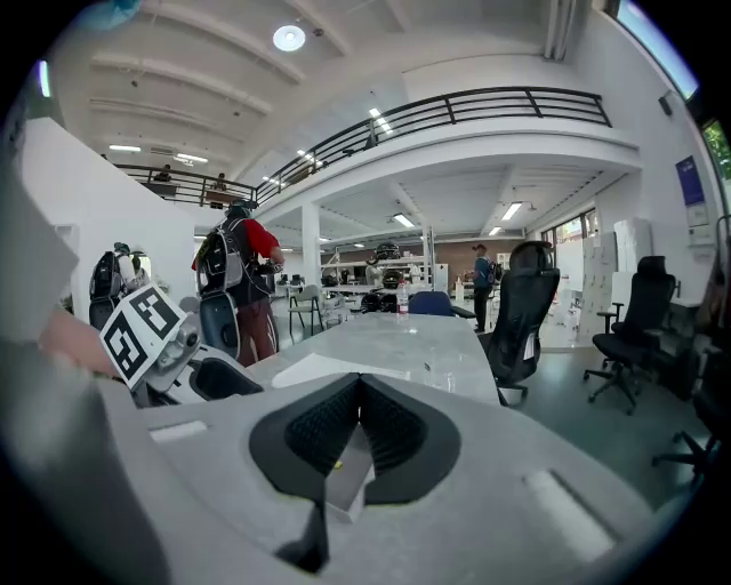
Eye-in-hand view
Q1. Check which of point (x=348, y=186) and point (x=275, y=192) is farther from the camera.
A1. Point (x=275, y=192) is deeper.

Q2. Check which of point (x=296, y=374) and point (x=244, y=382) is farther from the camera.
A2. Point (x=296, y=374) is deeper.

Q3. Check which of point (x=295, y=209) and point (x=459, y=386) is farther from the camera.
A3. Point (x=295, y=209) is deeper.

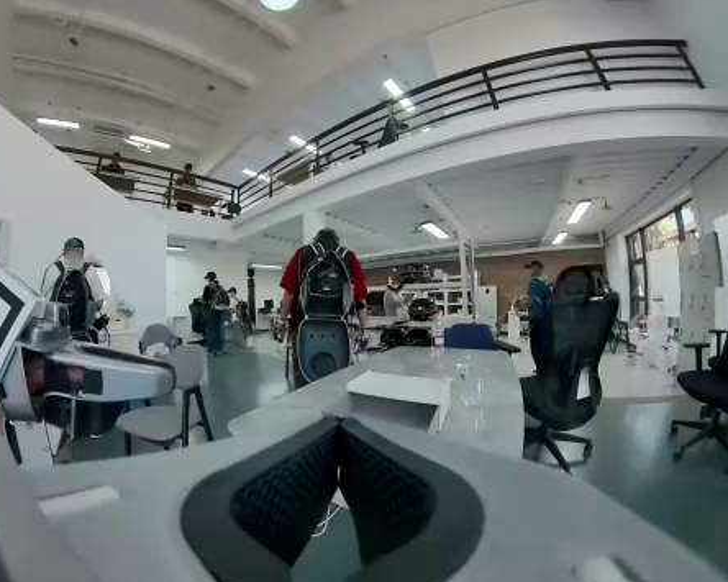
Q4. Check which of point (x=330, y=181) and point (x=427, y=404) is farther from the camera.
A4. Point (x=330, y=181) is deeper.

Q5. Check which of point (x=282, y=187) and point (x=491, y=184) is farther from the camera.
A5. Point (x=282, y=187) is deeper.

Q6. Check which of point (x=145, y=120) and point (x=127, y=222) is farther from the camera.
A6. Point (x=145, y=120) is deeper.

